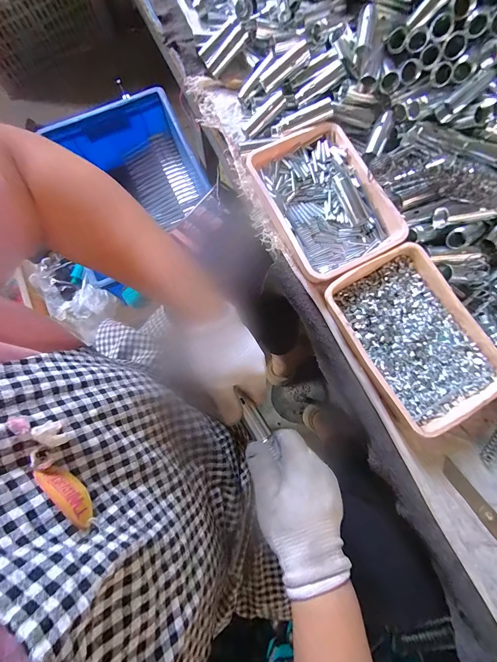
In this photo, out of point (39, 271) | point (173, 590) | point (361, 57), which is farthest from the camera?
point (39, 271)

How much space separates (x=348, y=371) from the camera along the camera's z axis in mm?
372

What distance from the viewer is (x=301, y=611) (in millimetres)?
240

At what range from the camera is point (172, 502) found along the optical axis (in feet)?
0.74

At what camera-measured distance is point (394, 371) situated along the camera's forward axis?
356 mm

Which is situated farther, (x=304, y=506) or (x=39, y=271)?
(x=39, y=271)

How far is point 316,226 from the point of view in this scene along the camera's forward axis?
0.40m

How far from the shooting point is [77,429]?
18.9 centimetres

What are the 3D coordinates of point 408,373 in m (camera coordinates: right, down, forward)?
(0.190, 0.050, 0.354)

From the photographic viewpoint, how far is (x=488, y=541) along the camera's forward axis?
1.099 ft

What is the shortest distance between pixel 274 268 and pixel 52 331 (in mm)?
275

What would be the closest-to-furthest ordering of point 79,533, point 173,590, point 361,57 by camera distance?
point 79,533
point 173,590
point 361,57

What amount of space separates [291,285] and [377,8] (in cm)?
38.1

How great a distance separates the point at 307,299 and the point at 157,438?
0.25 meters

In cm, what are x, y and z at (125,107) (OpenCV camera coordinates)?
(-27.8, -50.4, 67.1)

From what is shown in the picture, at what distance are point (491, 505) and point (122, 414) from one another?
41.2 centimetres

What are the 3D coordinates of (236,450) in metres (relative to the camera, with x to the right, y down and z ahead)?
(-0.015, 0.149, 0.370)

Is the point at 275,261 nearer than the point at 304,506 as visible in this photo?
No

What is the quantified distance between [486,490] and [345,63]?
568mm

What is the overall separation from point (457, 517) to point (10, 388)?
45.0 cm

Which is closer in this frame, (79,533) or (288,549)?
(79,533)

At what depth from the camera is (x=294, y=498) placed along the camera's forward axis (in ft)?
0.86

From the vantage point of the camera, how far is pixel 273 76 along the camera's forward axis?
1.379 feet
